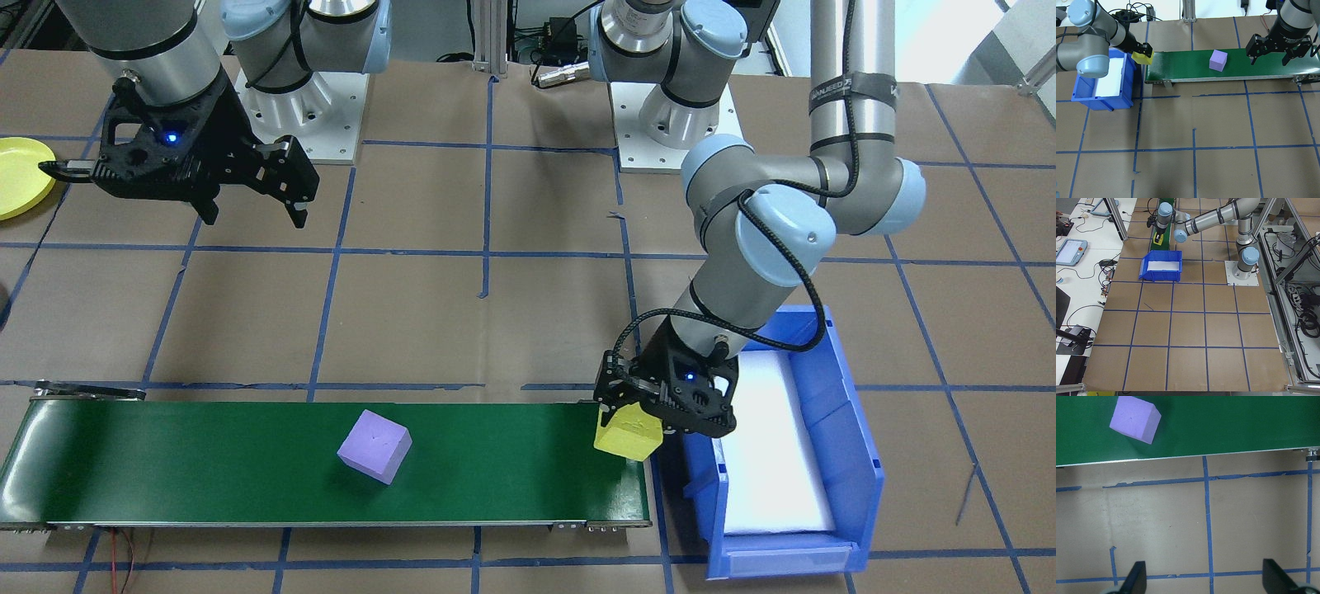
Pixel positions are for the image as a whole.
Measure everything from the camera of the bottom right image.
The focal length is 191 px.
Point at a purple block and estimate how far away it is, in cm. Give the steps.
Position in the image: (1134, 424)
Opposite edges: (1114, 410), (1157, 426)
Size in the image = √((1157 − 1114)² + (426 − 410)²) = 46 px
Actual size ≈ 7.7 cm
Depth = focal length × actual size ÷ size in the image = 191 × 7.7 ÷ 46 = 32.0 cm
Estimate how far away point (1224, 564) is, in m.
0.476
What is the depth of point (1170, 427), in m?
0.369
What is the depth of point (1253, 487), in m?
0.450
